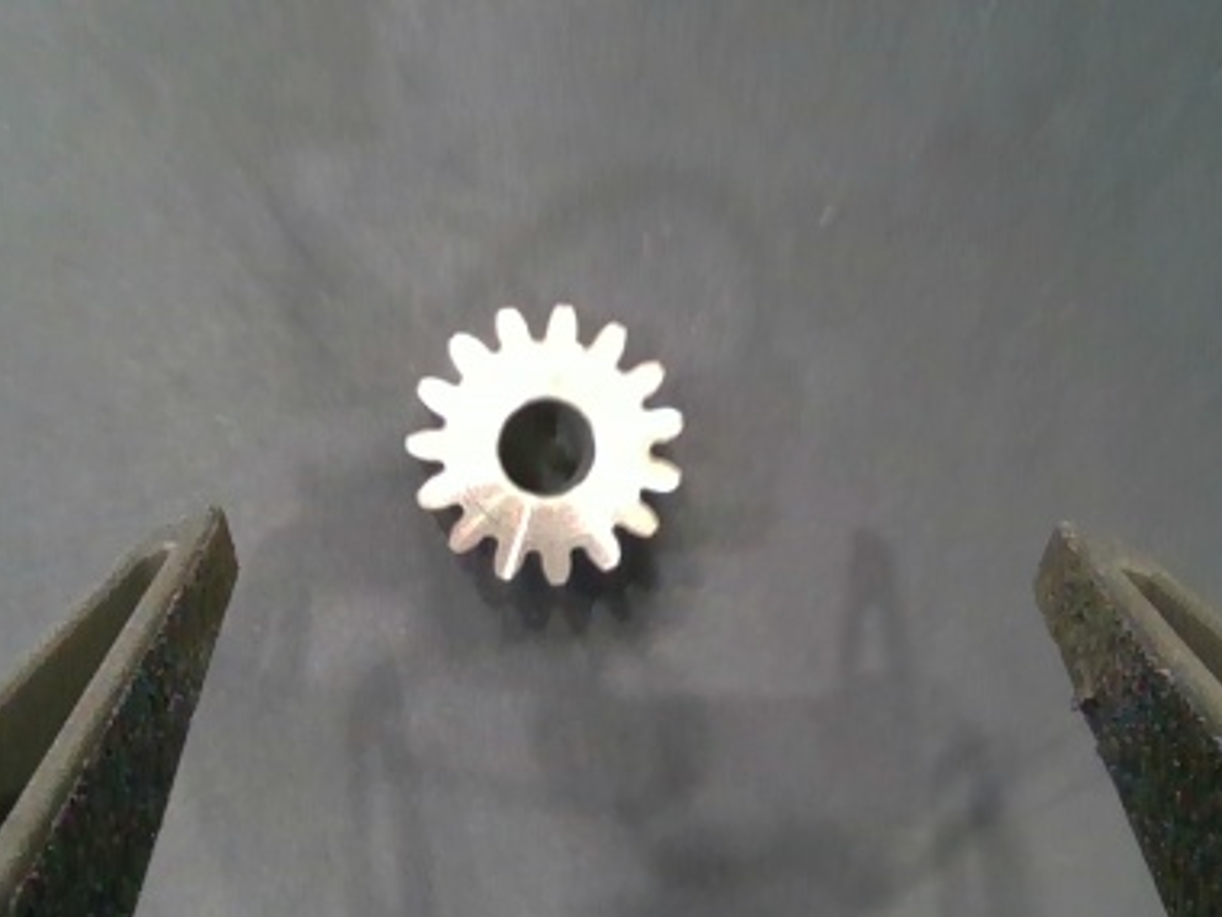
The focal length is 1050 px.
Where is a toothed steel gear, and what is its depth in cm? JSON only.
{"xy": [545, 439], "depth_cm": 17.2}
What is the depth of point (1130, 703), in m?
0.105
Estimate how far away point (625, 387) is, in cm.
16.0
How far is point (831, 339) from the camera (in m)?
0.187
